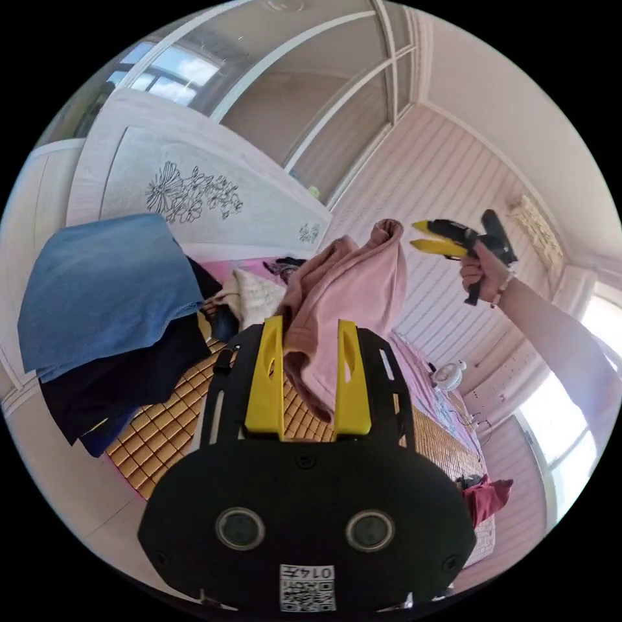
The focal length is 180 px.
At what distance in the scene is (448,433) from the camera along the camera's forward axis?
1053 millimetres

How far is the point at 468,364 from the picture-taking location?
2148 millimetres

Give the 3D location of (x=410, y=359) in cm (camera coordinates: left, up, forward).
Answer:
(-105.3, -45.5, 177.0)

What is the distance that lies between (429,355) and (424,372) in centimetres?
89.3

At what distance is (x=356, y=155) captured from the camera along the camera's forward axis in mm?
1896

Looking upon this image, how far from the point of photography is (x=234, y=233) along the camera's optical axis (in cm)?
101.7

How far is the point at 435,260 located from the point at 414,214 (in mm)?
658

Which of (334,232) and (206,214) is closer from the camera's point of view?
(206,214)

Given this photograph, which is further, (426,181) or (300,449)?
(426,181)

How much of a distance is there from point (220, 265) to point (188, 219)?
392mm

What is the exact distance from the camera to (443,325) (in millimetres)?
2196

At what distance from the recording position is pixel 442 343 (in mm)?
2266

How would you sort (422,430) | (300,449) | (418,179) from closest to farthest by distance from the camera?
1. (300,449)
2. (422,430)
3. (418,179)

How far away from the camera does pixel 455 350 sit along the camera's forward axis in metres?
2.21

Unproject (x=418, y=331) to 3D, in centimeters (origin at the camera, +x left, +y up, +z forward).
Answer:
(-151.6, -20.9, 236.2)

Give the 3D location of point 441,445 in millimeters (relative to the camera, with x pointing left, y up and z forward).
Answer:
(-890, -886, 878)

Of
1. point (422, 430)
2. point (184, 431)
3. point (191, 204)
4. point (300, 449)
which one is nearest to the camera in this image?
point (300, 449)

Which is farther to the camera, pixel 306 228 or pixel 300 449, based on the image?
pixel 306 228

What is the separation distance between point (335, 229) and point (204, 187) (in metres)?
2.00

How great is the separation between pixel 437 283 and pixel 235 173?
2489mm

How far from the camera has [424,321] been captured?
7.521ft

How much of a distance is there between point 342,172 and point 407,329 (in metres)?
2.43

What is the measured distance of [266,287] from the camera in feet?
2.71
